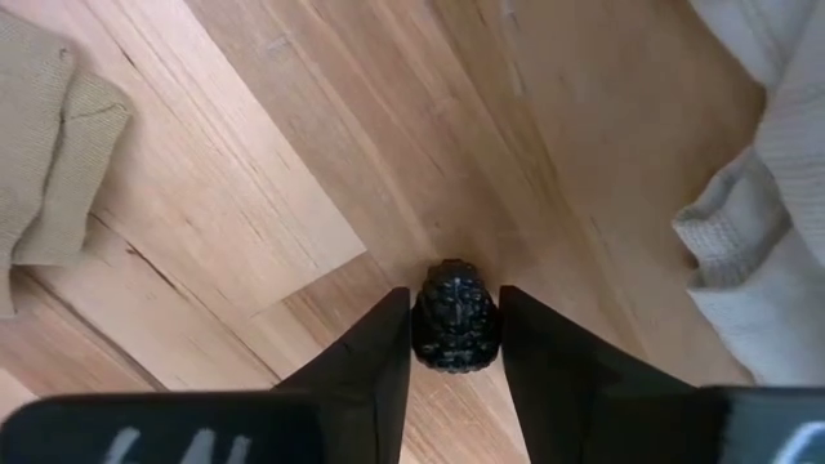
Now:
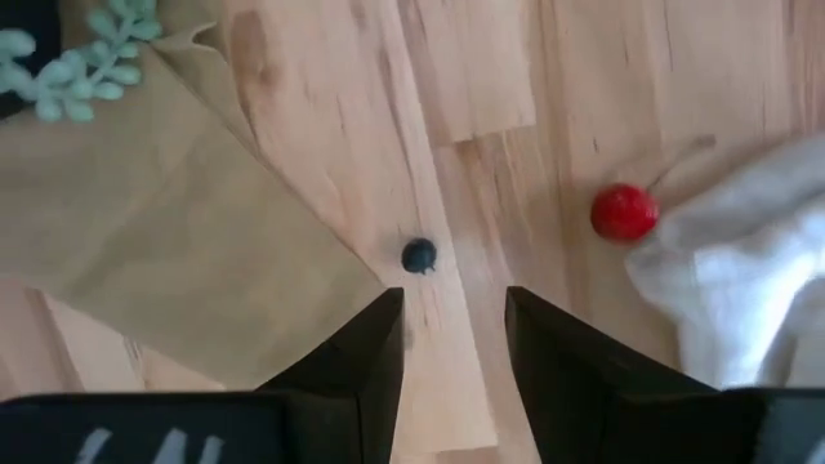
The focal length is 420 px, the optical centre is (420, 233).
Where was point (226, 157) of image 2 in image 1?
out of view
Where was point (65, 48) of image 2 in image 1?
out of view
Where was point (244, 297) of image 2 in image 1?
out of view
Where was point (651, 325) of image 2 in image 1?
out of view
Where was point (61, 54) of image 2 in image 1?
out of view
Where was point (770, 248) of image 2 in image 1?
out of view
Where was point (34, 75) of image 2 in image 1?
out of view
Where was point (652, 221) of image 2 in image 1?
out of view
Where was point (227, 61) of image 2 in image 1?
out of view
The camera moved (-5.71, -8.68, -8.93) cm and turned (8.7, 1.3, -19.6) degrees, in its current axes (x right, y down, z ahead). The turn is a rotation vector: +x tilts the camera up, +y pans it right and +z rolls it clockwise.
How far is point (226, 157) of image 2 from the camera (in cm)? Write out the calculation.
Same point in image 1: out of view, so can't triangulate
Estimated depth ≈ 18.2 cm
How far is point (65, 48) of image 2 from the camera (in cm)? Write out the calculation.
Same point in image 1: out of view, so can't triangulate
Estimated depth ≈ 15.6 cm
